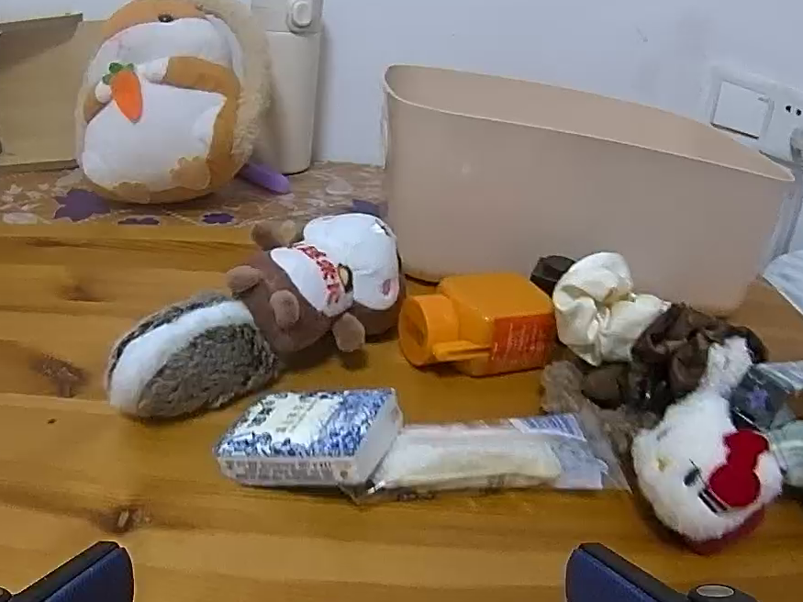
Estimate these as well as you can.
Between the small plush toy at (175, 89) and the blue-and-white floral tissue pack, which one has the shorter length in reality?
blue-and-white floral tissue pack
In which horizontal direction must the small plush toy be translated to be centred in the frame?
right
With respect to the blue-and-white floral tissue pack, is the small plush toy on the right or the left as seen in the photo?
left
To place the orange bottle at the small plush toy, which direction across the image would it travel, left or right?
left
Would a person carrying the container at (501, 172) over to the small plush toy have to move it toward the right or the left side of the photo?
left
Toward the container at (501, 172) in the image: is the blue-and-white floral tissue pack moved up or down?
up
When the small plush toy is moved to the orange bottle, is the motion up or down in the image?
down
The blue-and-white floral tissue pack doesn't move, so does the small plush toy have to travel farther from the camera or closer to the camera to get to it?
closer
